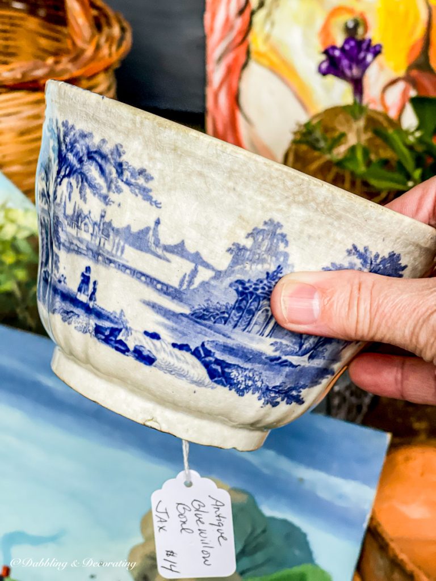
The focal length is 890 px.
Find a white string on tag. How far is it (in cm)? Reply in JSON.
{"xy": [187, 463], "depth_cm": 30.0}
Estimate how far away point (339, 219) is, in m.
0.226
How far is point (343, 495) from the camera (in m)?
0.338
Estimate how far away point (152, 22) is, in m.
0.361
